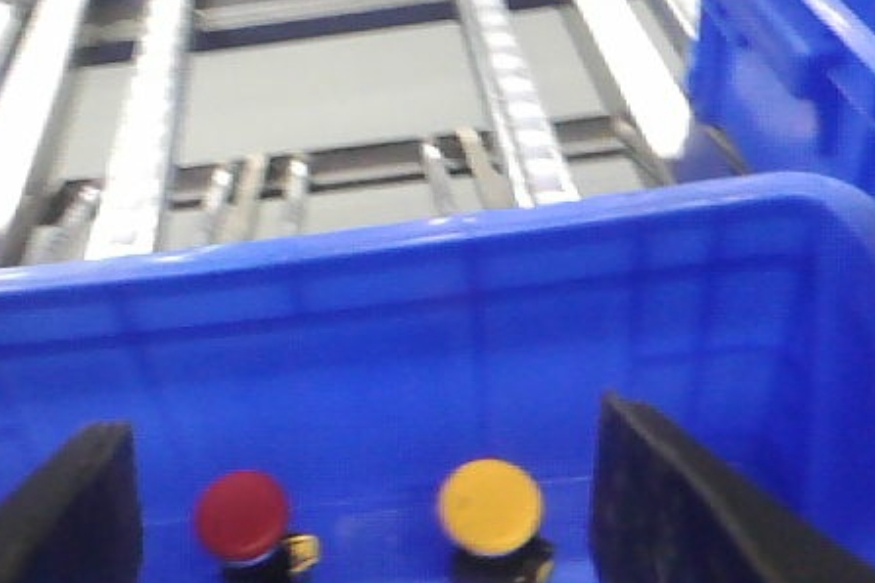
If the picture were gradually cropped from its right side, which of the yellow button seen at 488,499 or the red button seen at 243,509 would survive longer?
The red button
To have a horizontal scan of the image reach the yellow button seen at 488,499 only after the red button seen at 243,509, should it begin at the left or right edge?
Left
